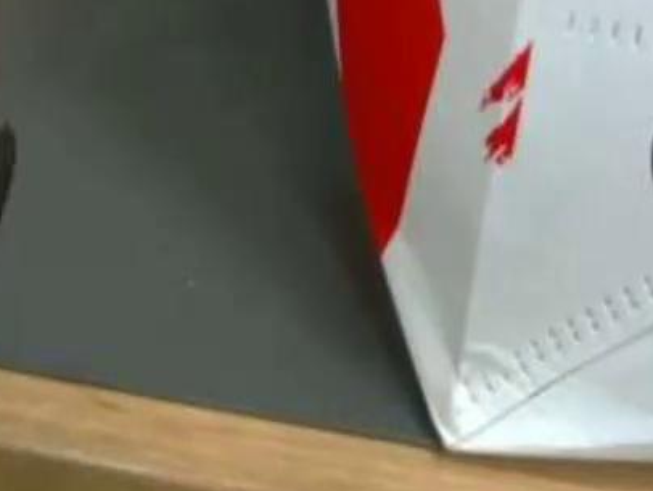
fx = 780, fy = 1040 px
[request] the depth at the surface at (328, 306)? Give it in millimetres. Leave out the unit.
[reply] 255
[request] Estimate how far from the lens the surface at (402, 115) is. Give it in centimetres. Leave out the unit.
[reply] 22.1
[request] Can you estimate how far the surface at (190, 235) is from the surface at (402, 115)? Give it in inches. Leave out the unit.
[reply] 3.4
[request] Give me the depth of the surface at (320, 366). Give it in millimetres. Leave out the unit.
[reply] 241
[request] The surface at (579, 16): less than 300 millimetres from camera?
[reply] Yes.
